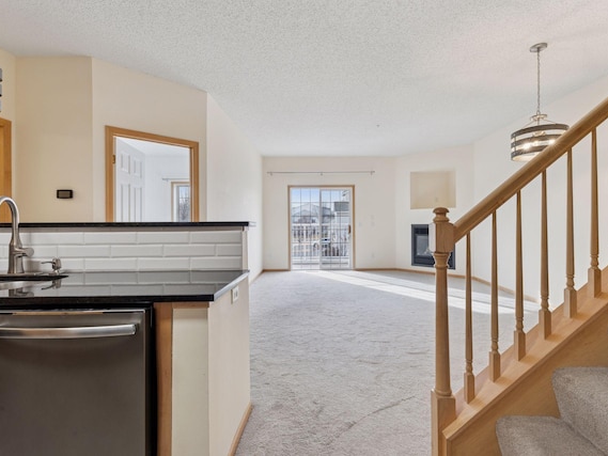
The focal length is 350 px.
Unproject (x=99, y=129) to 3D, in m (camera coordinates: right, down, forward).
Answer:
(-2.08, -1.01, 3.65)

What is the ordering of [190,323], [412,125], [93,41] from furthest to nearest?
[412,125], [93,41], [190,323]

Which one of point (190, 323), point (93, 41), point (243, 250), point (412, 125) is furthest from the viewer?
point (412, 125)

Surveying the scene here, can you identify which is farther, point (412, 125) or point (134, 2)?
point (412, 125)

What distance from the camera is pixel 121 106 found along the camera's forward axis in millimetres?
3798

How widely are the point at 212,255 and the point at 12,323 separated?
0.82m

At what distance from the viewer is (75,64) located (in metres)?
3.61

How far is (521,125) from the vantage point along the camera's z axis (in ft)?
17.2

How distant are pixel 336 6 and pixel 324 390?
2.77 metres

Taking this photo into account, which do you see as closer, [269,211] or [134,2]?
[134,2]

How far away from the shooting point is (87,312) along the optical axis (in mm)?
1180

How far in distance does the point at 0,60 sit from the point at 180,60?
1693 mm

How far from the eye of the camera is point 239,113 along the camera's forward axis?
526 centimetres

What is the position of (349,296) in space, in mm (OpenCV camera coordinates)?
(720, 1064, 5395)

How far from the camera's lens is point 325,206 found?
28.1 feet

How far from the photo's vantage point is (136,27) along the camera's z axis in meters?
2.98

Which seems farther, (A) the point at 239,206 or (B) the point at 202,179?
(A) the point at 239,206

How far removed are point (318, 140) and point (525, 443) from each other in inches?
244

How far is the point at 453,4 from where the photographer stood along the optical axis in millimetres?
2545

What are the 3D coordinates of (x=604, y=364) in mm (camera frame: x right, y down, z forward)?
(1202, 547, 1351)

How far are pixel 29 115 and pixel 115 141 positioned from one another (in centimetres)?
79

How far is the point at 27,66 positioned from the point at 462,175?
7.06 meters

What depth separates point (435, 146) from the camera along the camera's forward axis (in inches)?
291
